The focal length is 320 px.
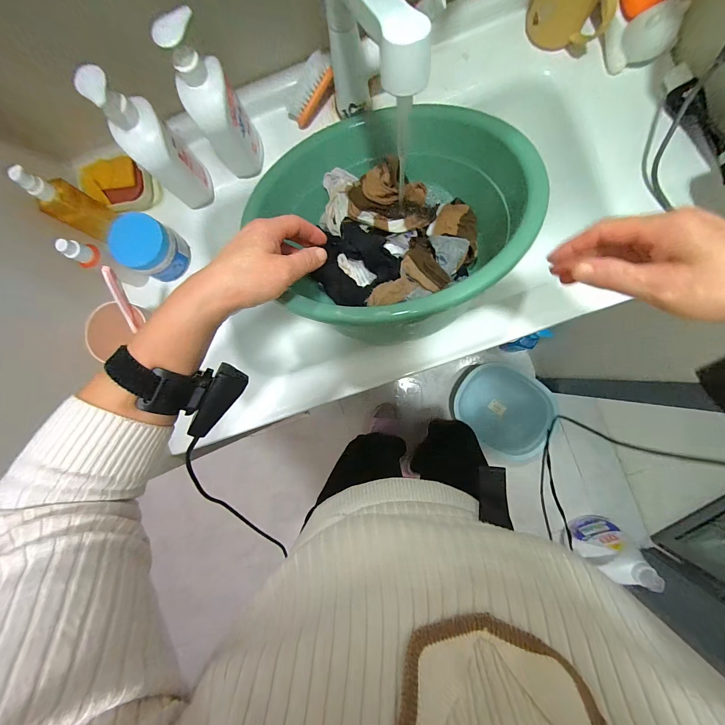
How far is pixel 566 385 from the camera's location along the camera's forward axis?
1.13m

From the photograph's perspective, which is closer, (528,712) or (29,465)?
(528,712)

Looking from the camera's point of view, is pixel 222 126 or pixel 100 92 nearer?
pixel 100 92

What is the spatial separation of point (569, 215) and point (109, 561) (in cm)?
69.2

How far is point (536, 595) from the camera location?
198mm

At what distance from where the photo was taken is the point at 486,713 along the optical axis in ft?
0.49

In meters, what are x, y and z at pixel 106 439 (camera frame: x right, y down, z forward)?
(-0.188, 0.057, 0.232)

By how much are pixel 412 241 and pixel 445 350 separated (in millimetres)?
191

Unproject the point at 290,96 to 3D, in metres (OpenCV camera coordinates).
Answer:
(-0.109, -0.403, 0.478)

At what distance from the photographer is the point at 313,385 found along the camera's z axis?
1.590 feet

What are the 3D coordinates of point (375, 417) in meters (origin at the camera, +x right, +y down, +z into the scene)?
(0.054, 0.226, 1.297)

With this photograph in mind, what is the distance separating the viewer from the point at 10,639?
0.15 m

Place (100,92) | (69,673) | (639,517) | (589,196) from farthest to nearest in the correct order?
(639,517) → (589,196) → (100,92) → (69,673)

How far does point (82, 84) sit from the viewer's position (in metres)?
0.33

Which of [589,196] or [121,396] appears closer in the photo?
[121,396]

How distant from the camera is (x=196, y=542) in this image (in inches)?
51.24

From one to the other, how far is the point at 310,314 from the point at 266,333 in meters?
0.27

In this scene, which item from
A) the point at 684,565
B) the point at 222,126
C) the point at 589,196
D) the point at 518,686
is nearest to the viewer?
the point at 518,686

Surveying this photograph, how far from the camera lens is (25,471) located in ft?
0.71

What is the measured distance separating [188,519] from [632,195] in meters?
1.49

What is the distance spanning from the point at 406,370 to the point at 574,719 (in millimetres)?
377

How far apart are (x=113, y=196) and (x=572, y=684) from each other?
739mm

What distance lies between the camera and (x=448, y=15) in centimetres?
47.0
